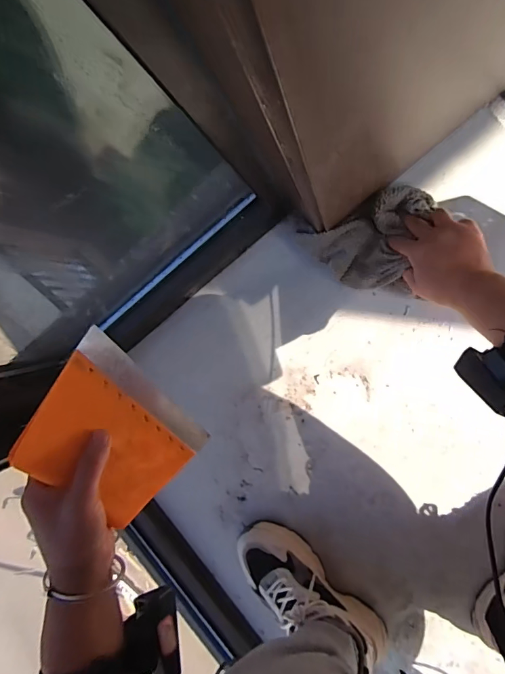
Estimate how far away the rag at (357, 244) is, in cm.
52.7
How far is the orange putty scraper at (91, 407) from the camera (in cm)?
37.8
